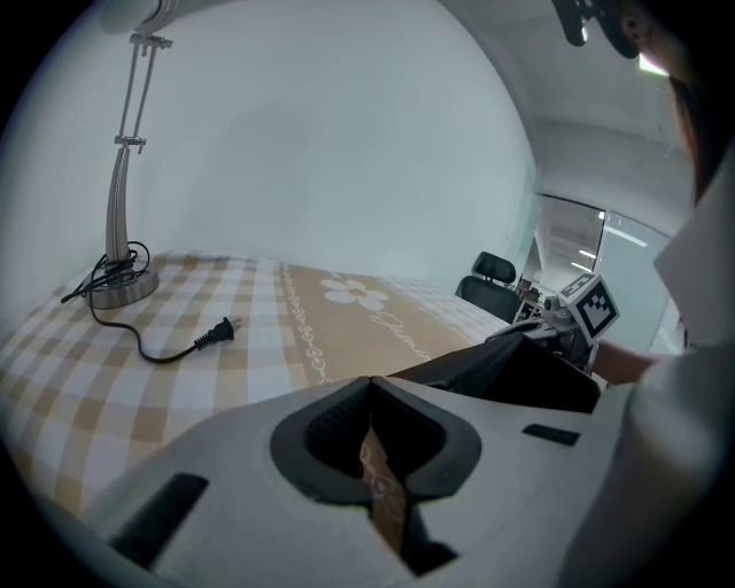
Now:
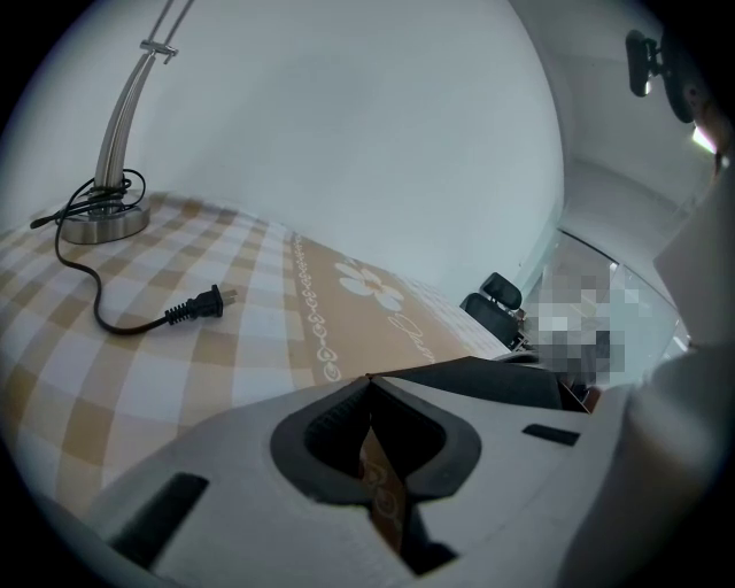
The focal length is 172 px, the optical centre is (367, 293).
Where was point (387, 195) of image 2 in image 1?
[355, 210]
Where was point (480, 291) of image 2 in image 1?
[473, 273]
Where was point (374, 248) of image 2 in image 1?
[356, 259]
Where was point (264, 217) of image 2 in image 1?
[253, 256]
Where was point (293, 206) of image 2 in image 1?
[275, 240]
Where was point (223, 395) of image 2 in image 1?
[241, 387]
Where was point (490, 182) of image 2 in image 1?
[452, 169]
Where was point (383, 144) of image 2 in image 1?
[338, 166]
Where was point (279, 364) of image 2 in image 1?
[278, 363]
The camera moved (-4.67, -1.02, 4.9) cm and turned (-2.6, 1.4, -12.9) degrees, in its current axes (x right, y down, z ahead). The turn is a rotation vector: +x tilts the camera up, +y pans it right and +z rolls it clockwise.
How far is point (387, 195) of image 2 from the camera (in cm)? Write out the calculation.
Same point in image 1: (355, 210)
Lens distortion: too large to triangulate
Depth ≈ 45.1 cm
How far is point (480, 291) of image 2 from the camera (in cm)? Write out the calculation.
Same point in image 1: (473, 273)
Lens distortion: too large to triangulate
Depth ≈ 108.7 cm
